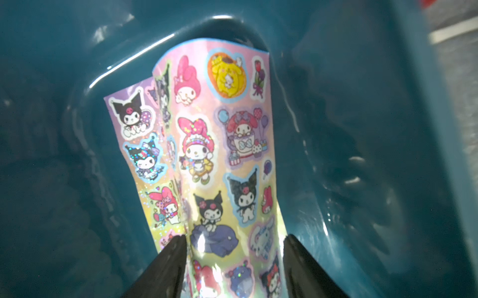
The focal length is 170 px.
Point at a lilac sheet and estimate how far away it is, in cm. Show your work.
Position in the image: (132, 133)
Endpoints: (133, 178), (274, 164)
Apparent size = √((274 − 133)² + (178 − 164)²) = 142 px
Actual size ≈ 9.3 cm
Depth = focal length × actual size ÷ apparent size = 170 × 9.3 ÷ 142 = 11.1 cm
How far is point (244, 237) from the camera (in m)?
0.084
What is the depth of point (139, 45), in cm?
9.8
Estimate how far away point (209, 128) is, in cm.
7.8
